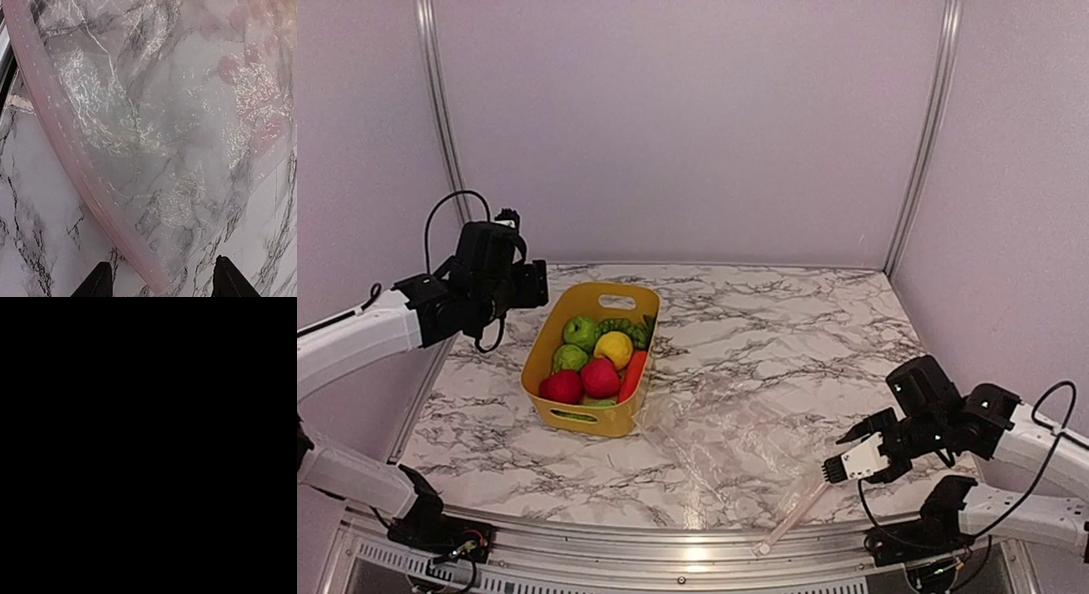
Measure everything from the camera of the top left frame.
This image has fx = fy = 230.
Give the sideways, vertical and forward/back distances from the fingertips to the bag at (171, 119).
To touch the bag at (171, 119), the robot must shift its gripper 9 mm to the right, 39 mm up and 100 mm forward.
